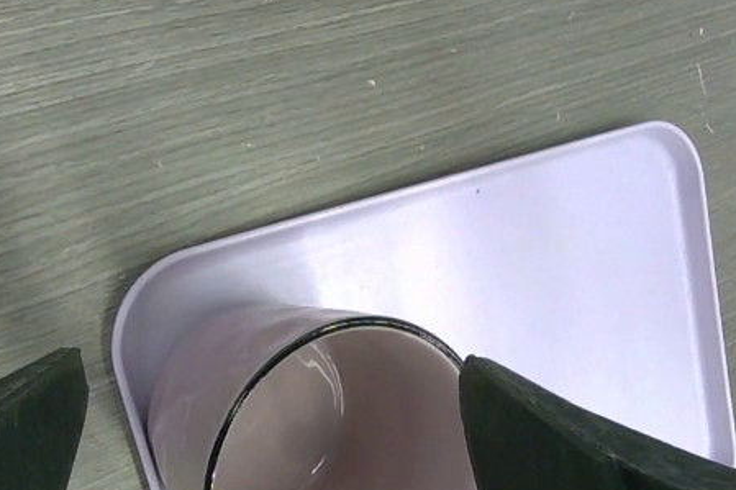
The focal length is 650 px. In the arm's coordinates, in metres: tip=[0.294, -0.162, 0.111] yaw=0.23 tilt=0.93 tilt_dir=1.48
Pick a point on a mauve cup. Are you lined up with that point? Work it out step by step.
Mauve cup: at (307, 438)
Spot straight below the gripper: (245, 359)
Error right in the image ≈ 0.052 m
Error up in the image ≈ -0.040 m
Image right, in the arm's axes = (cos(yaw), sin(yaw)) = (cos(0.23), sin(0.23)) = (0.974, 0.228)
Image up, in the arm's axes = (-sin(yaw), cos(yaw)) = (-0.228, 0.974)
Move = error right * image right + error up * image up = 0.052 * (0.974, 0.228) + (-0.040) * (-0.228, 0.974) = (0.060, -0.027) m
Goal = tip + move = (0.294, -0.162) + (0.060, -0.027) = (0.354, -0.189) m
Distance to move = sqrt(0.060^2 + (-0.027)^2) = 0.066 m
Lined up (within 0.02 m)? 0.066 >= 0.02, so no
